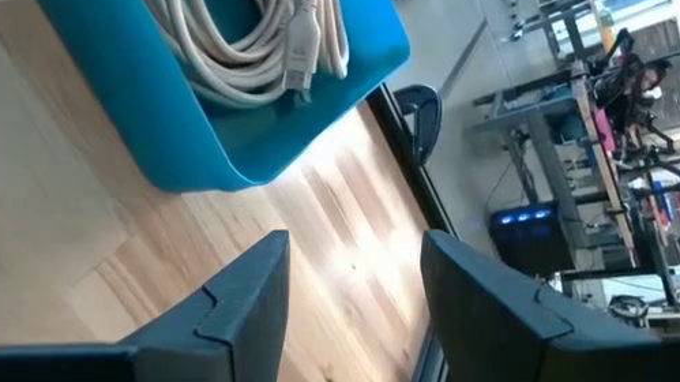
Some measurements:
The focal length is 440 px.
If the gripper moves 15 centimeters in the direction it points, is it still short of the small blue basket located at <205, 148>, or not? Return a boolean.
false

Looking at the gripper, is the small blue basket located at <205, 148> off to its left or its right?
left

